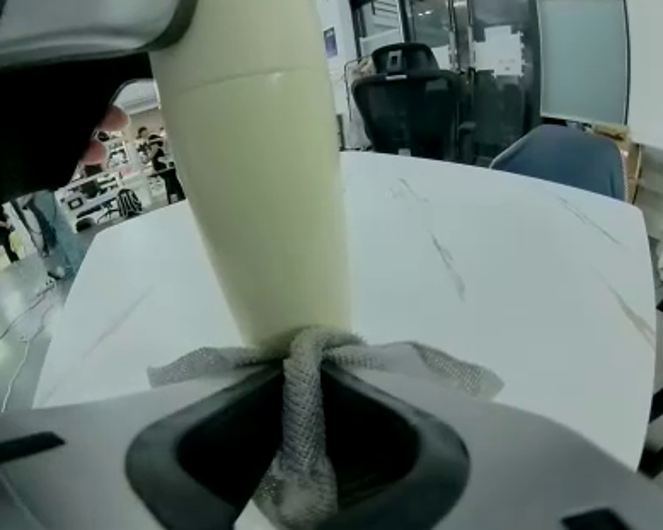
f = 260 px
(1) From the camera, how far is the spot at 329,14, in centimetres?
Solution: Looks like 280.9 centimetres.
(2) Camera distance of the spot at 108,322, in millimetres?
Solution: The depth is 194 millimetres.
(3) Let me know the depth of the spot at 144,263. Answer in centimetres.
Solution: It's about 29.0 centimetres away.
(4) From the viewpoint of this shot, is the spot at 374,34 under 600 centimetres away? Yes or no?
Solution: yes
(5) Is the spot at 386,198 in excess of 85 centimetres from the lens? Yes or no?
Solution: no
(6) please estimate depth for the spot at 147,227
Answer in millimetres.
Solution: The depth is 402 millimetres.
